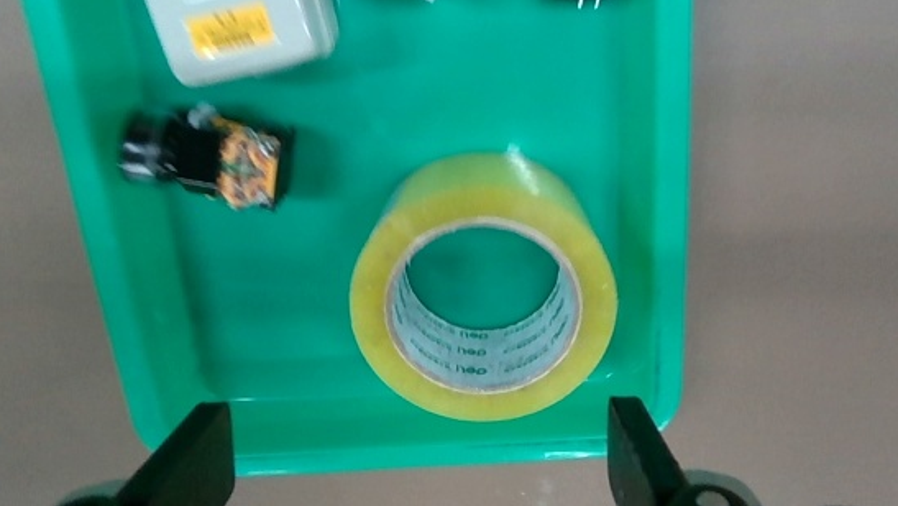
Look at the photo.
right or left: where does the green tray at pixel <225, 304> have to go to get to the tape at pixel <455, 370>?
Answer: right
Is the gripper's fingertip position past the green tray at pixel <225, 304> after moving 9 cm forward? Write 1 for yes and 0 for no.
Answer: 0
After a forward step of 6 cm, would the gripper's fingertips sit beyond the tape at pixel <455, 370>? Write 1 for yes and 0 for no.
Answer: 0
